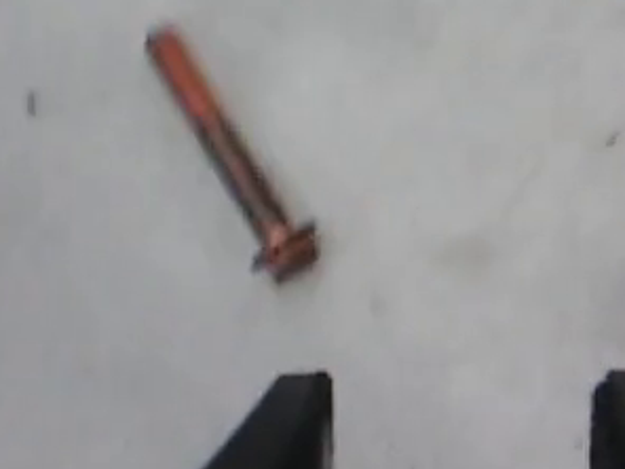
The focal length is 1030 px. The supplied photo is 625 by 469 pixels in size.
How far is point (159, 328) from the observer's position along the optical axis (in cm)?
30.7

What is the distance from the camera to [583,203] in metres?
0.286

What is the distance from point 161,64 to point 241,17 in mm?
25

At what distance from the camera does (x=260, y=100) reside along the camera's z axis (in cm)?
29.2

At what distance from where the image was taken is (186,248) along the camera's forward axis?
0.302 metres

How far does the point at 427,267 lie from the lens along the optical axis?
29.5cm

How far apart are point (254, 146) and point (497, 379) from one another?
96 millimetres

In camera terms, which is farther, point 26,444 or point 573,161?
point 26,444

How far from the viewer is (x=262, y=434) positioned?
10.1 centimetres

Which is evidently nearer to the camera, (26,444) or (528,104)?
(528,104)

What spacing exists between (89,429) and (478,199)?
128 mm

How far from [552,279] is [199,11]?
0.125 metres

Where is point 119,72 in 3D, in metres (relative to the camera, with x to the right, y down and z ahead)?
(-0.053, -0.045, 0.296)

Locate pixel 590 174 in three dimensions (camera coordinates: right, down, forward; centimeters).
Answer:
(7.8, -1.6, 28.5)

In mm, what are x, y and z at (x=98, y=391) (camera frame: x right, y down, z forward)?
(-60, 44, 312)

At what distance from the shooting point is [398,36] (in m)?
0.284

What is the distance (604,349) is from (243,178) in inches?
4.45

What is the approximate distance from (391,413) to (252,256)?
6.0 cm

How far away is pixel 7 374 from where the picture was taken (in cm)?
31.4

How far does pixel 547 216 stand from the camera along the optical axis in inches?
11.35
